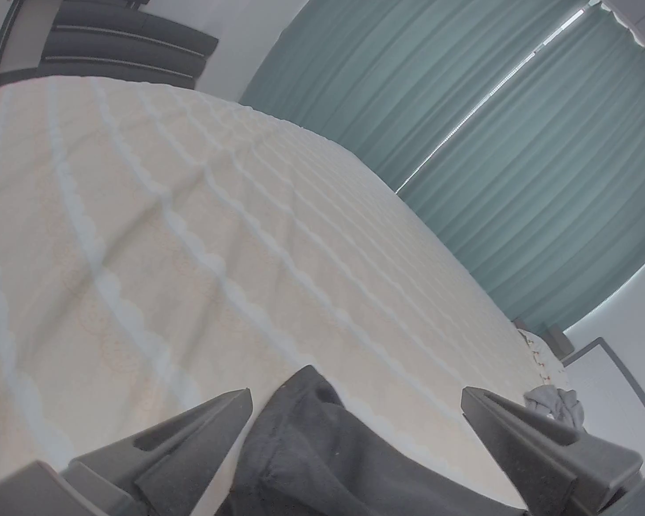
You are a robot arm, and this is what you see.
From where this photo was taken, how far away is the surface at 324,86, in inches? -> Roughly 59.6 inches from the viewpoint.
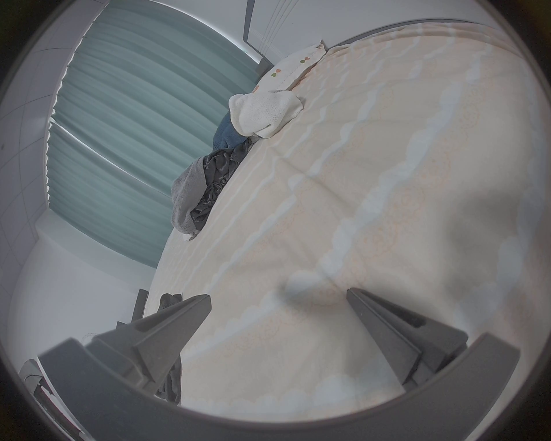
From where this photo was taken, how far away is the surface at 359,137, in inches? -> Roughly 4.5 inches from the viewpoint.
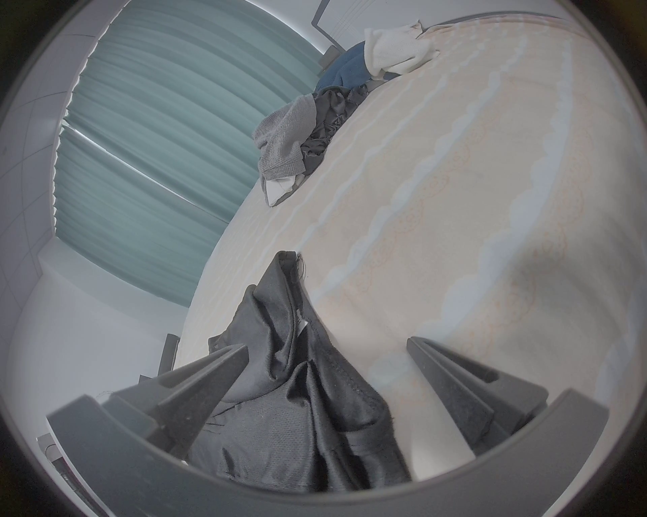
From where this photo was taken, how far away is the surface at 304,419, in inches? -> Roughly 3.2 inches from the viewpoint.
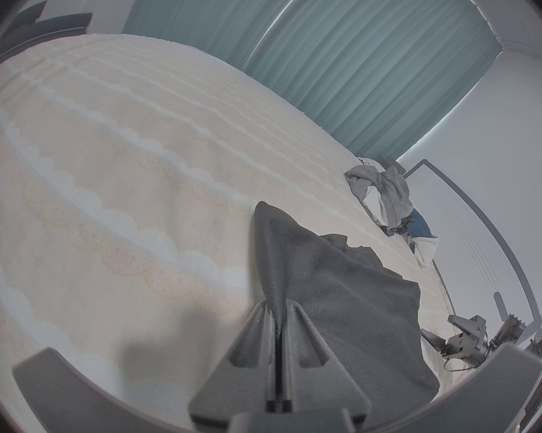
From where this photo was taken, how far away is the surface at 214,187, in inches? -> Roughly 5.7 inches from the viewpoint.
